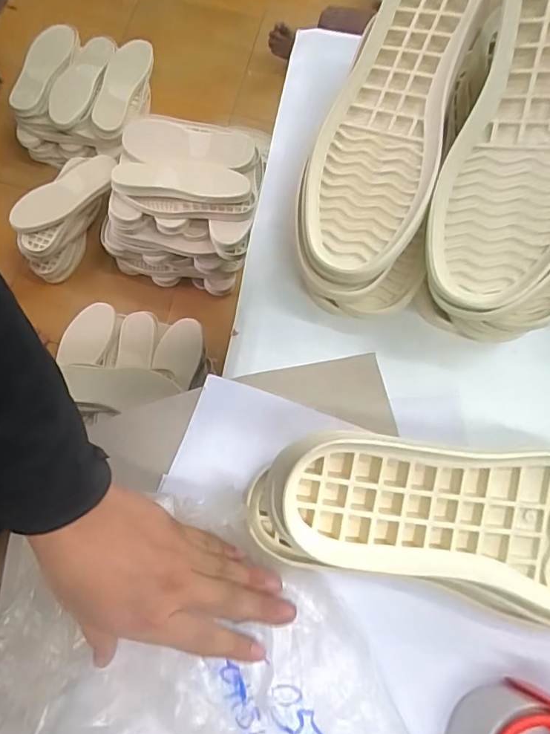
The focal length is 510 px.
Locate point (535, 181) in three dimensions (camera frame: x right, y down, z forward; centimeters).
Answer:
(18.4, -13.6, 39.8)

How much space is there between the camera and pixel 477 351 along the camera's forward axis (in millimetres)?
478

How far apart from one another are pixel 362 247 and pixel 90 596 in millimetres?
314

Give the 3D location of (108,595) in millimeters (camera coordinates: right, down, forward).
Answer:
(-104, 139, 312)

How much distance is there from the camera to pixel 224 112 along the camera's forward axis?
1449 millimetres

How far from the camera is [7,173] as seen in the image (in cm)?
123.1

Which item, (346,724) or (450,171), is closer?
(346,724)

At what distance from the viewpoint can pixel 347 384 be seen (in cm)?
45.9

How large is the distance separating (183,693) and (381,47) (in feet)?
1.69

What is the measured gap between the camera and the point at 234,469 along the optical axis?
0.41m

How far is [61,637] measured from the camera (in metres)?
0.36

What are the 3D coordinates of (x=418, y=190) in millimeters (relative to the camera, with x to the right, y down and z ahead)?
(107, -138, 411)

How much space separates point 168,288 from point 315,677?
1000 millimetres

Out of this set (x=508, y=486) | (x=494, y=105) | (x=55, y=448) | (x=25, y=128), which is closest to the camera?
(x=55, y=448)

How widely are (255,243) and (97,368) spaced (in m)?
0.60

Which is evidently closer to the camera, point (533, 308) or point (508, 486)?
point (508, 486)

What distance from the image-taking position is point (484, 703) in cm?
38.9

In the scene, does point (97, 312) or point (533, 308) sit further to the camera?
point (97, 312)

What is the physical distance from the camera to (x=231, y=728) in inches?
13.78

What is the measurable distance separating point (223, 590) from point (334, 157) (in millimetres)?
345

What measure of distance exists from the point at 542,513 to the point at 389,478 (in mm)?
103

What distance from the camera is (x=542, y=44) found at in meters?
0.39

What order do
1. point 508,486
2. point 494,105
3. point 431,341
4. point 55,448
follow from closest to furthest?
point 55,448 → point 508,486 → point 494,105 → point 431,341
